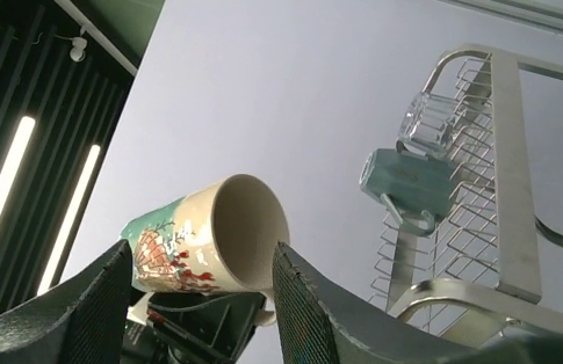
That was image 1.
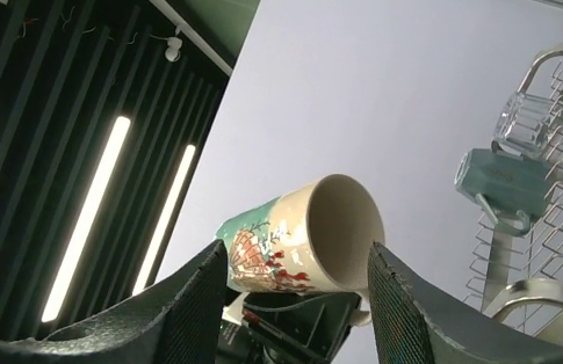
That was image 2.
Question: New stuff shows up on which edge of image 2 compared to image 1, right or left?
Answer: left

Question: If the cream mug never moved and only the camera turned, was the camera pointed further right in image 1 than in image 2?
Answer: yes

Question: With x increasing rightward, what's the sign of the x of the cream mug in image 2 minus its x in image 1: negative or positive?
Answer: positive

